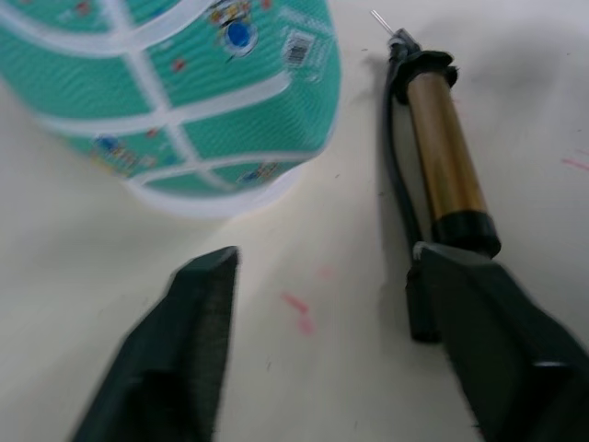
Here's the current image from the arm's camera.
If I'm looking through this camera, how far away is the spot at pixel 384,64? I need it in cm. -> 28.4 centimetres
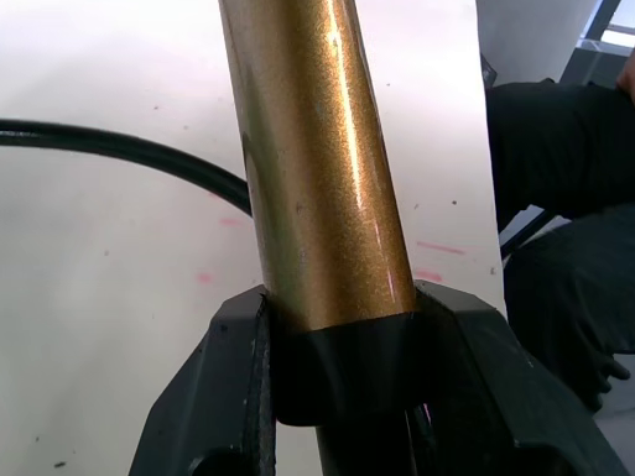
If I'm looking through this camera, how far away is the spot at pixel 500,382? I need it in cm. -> 6.3 centimetres
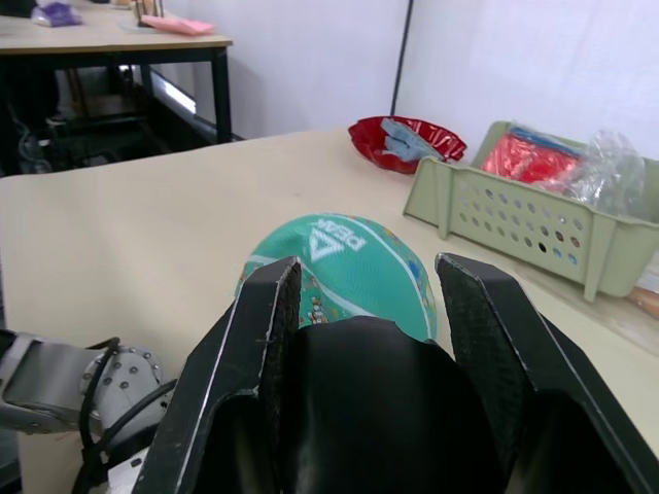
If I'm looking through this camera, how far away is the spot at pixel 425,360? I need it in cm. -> 7.6 centimetres
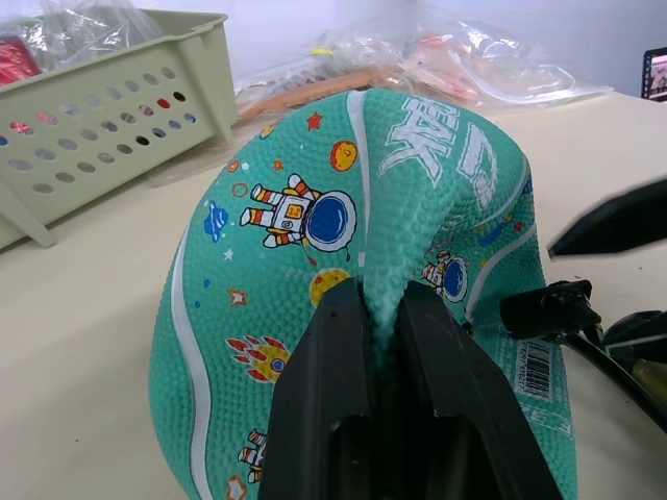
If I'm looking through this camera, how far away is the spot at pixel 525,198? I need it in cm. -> 15.4 centimetres
